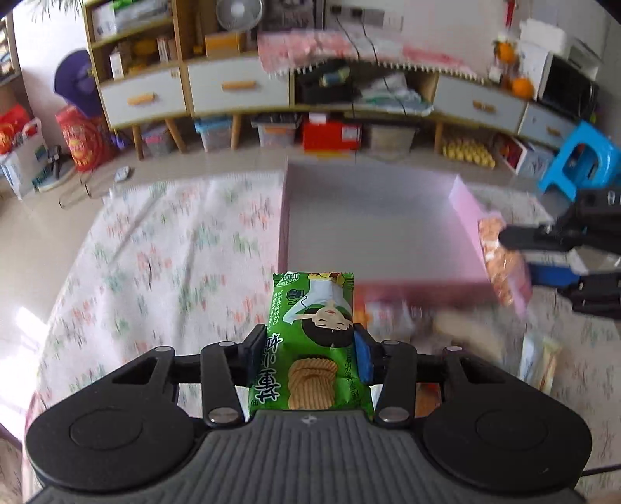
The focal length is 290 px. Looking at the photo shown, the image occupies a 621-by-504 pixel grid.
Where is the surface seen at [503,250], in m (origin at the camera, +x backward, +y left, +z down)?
(-0.158, -0.129, -0.009)

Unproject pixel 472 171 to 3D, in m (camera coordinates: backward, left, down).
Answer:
(-1.063, -0.718, -0.402)

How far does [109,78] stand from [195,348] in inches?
46.57

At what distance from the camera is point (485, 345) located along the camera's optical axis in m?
0.225

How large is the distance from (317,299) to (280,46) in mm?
987

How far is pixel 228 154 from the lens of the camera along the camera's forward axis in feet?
3.540

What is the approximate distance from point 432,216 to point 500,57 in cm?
112.4

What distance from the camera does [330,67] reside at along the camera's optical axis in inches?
31.85

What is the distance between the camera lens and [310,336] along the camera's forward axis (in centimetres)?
12.9

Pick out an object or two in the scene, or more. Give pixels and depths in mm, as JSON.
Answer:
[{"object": "green biscuit packet", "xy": [316, 340], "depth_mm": 127}, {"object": "floral cloth", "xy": [163, 264], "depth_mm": 299}, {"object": "pink box", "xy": [372, 233], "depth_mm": 341}]

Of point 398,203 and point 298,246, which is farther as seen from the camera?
point 398,203

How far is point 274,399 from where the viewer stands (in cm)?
11.0

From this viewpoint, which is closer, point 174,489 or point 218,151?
point 174,489

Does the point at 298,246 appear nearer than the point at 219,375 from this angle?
No

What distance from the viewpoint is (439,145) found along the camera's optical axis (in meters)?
1.098

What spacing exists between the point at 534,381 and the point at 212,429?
29.7 cm

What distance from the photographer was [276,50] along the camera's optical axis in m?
0.773

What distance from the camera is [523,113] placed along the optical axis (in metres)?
0.874
